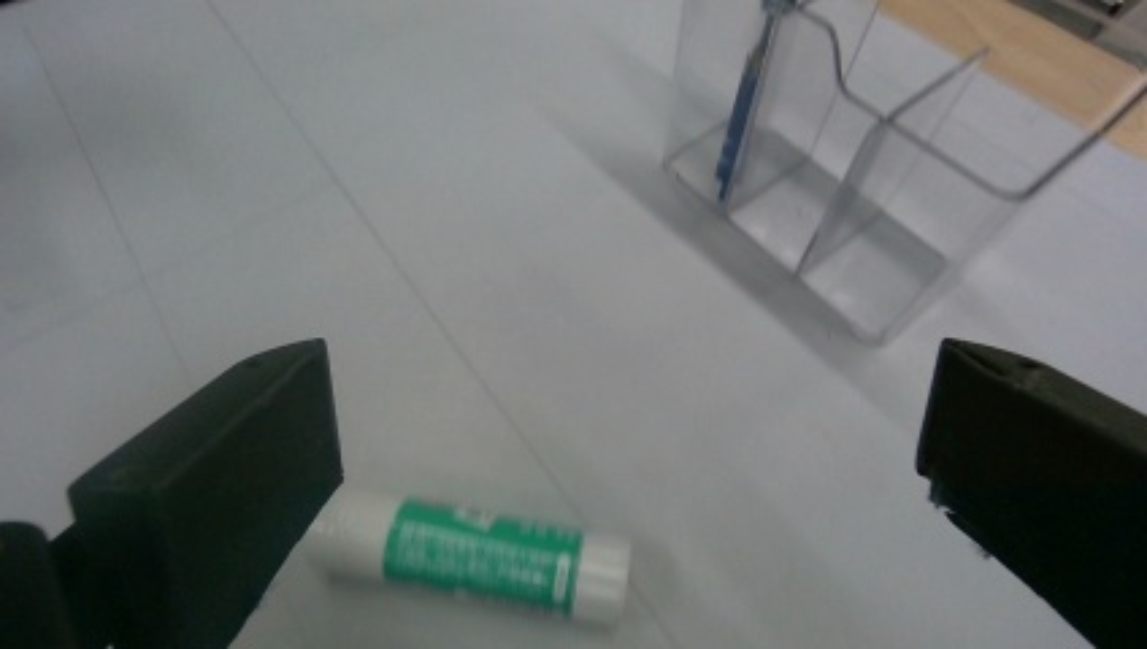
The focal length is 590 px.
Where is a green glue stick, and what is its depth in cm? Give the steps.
Pixel: (453, 547)
Endpoints: (461, 592), (475, 513)
Apparent size = √((475 - 461)² + (592 - 513)²) = 80 px
Actual size ≈ 2.2 cm
Depth = focal length × actual size / apparent size = 590 × 2.2 / 80 = 16.2 cm
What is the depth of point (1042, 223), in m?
0.25
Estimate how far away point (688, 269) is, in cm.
24.6
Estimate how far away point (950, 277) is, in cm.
18.3
